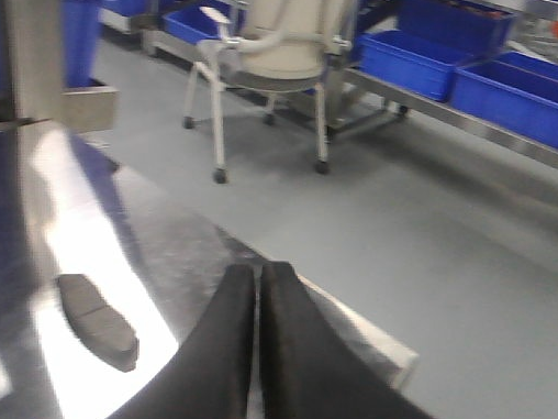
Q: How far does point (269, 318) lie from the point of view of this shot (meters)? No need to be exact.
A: 0.1 m
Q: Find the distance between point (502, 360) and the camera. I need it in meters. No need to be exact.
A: 1.6 m
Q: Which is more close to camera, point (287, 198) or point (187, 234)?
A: Point (187, 234)
